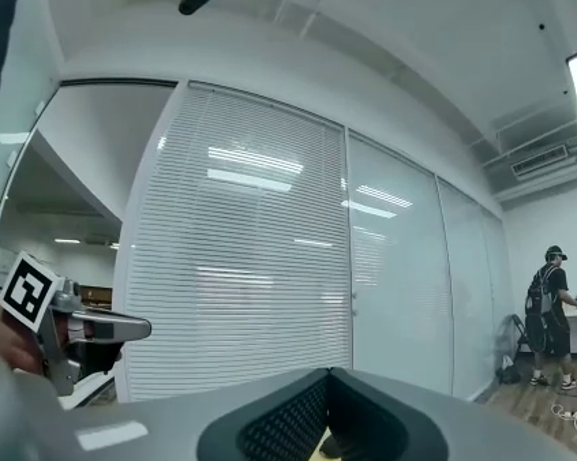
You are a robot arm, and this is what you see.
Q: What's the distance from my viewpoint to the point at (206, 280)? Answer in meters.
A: 0.906 m
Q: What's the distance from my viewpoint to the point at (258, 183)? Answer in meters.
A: 1.160 m
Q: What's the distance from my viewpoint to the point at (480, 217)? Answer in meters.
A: 2.126 m
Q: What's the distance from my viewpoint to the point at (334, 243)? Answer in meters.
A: 1.181 m
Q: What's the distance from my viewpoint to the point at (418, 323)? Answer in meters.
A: 1.193 m
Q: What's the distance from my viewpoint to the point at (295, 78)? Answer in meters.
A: 1.526 m
